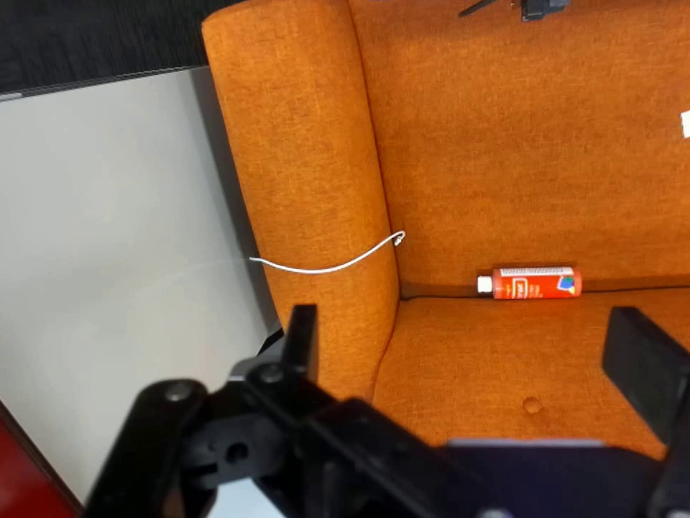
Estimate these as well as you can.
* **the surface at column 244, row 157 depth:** 816 millimetres
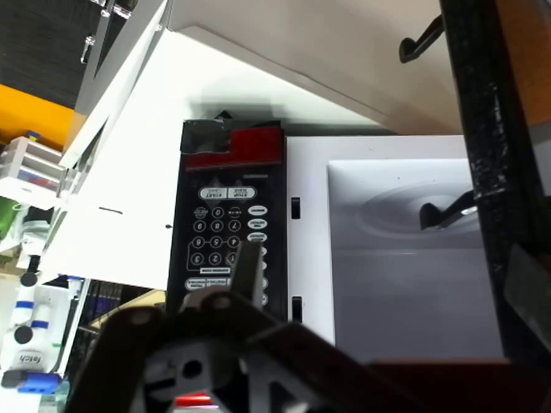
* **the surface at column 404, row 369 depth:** 93 millimetres
